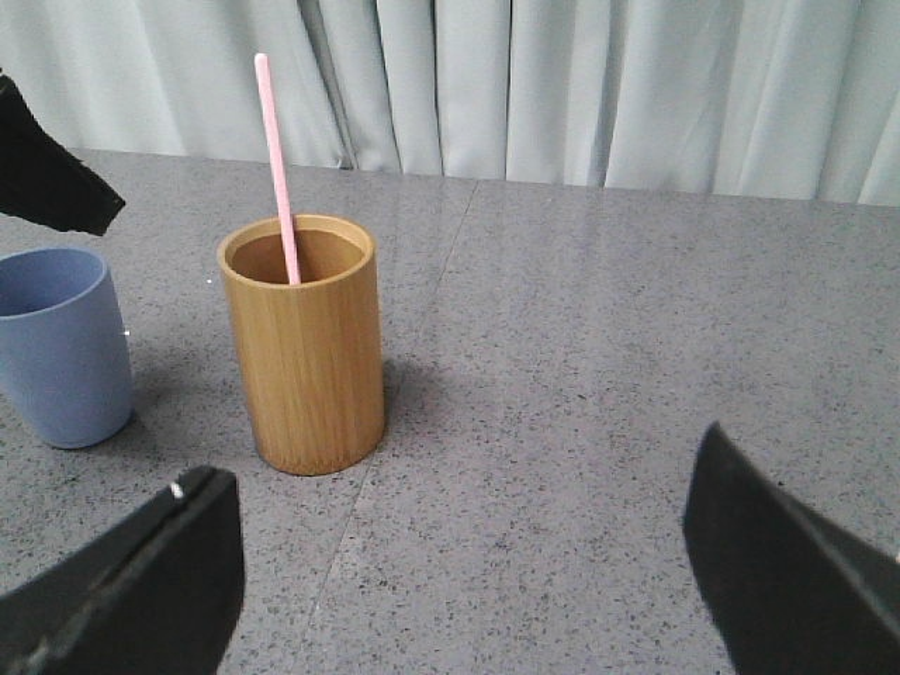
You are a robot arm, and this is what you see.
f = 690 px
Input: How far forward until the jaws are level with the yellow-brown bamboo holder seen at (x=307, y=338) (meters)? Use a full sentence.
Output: The forward distance from the fingertips along the gripper's axis to the yellow-brown bamboo holder seen at (x=307, y=338) is 0.225 meters.
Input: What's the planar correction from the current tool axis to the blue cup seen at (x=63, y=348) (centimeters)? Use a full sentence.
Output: The sideways and vertical offset from the gripper's axis to the blue cup seen at (x=63, y=348) is 21.1 centimeters to the left and 7.5 centimeters down.
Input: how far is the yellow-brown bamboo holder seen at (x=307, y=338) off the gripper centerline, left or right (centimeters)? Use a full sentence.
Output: The left/right displacement of the yellow-brown bamboo holder seen at (x=307, y=338) relative to the tool tip is 7.4 centimeters to the left.
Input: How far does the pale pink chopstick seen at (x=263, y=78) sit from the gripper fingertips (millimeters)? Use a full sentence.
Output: From the end effector fingertips to the pale pink chopstick seen at (x=263, y=78) it is 296 millimeters.
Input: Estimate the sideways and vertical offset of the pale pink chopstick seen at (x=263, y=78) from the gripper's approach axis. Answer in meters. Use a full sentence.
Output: To center the pale pink chopstick seen at (x=263, y=78) on the tool axis, the gripper moves 0.096 meters to the left and 0.062 meters up.
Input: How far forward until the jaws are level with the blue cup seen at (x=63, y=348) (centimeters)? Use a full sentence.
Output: The fingertips would come level with the blue cup seen at (x=63, y=348) after a forward move of 24.9 centimeters.
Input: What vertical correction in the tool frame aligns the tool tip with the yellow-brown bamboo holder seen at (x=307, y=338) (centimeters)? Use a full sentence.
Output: The gripper's vertical error to the yellow-brown bamboo holder seen at (x=307, y=338), expressed in its own frame, is 5.9 centimeters down.
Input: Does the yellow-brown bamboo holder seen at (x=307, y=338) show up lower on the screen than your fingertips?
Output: No.
